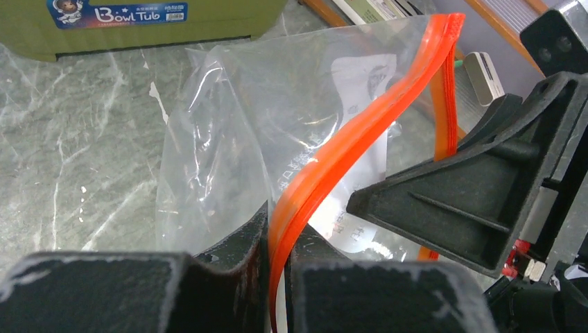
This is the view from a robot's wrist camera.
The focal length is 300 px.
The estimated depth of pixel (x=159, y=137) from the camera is 34 cm.
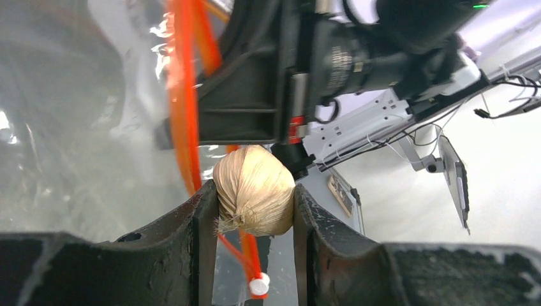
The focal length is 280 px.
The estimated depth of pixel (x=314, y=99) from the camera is 18 cm.
